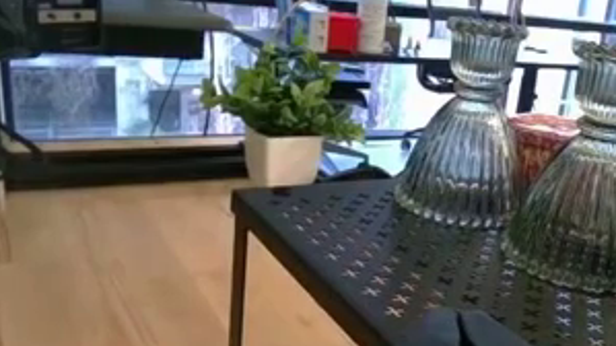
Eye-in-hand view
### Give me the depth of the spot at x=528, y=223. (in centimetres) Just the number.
26.8

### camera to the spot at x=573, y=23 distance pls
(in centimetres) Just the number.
467.8

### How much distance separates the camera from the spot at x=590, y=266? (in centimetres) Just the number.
24.9

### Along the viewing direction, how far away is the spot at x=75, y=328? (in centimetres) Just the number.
46.4

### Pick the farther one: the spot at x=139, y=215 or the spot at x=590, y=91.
spot at x=139, y=215

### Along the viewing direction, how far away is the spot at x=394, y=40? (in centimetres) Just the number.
275.5

